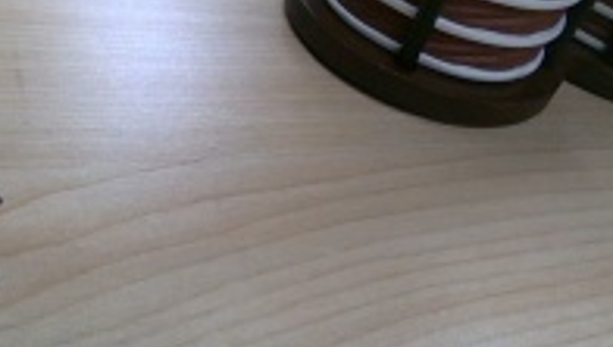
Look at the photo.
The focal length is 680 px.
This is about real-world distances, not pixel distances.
Question: How far does pixel column 511, row 51 sit from pixel column 298, row 229?
Answer: ~10.2 cm.

Question: How far off is pixel column 229, row 242 from whoever took this picture?
Answer: ~16.4 cm.

Question: Estimate the camera's range to pixel column 139, row 326.
Answer: ~14.0 cm.

Question: Give me the range from the camera to pixel column 445, row 204.
Answer: ~19.9 cm.

Question: Looking at this photo, what's the depth of pixel column 298, row 229?
Answer: ~17.5 cm.

